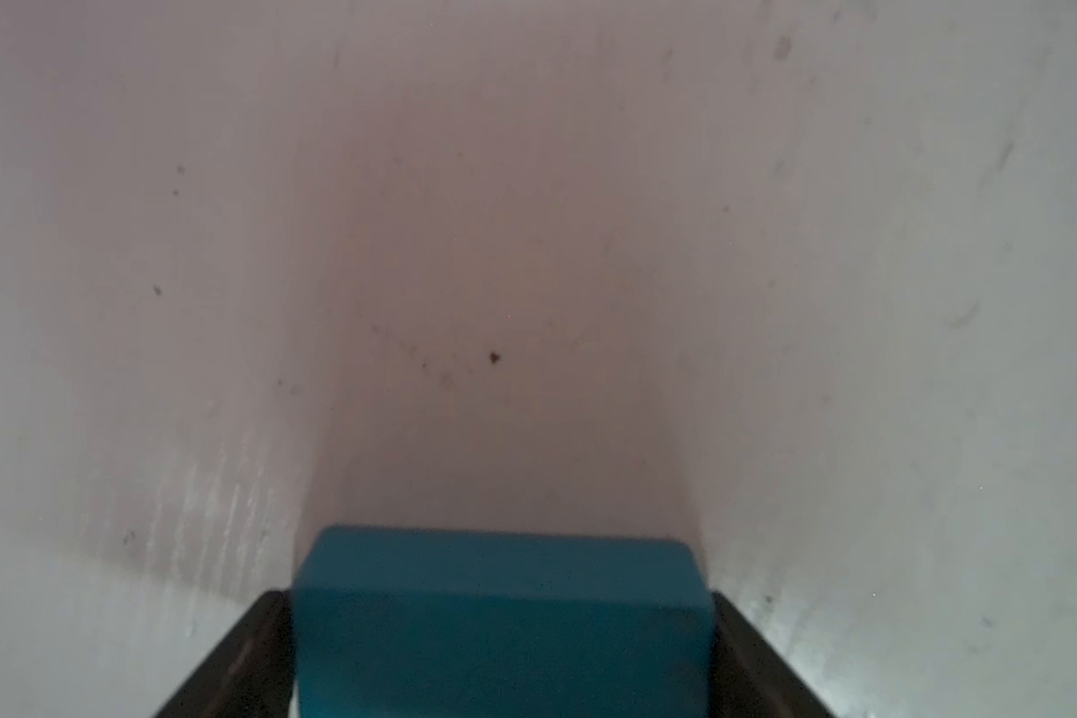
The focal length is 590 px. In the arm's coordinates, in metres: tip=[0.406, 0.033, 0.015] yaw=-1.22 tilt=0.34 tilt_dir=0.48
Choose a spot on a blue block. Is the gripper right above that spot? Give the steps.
Blue block: pixel (501, 690)
Where the gripper would land: (485, 627)
Offset right in the image ≈ 0.002 m
Offset up in the image ≈ 0.000 m
Image right, in the arm's axes = (cos(yaw), sin(yaw)) = (cos(-1.22), sin(-1.22)) = (0.344, -0.939)
Image up, in the arm's axes = (-sin(yaw), cos(yaw)) = (0.939, 0.344)
Move = offset right × image right + offset up × image up = 0.002 × (0.344, -0.939) + 0.000 × (0.939, 0.344) = (0.001, -0.002) m
Target = tip + move = (0.406, 0.033) + (0.001, -0.002) = (0.407, 0.031) m
Length of the move = √(0.001² + (-0.002)²) = 0.002 m
Lined up (within 0.02 m)? 0.002 < 0.02, so yes
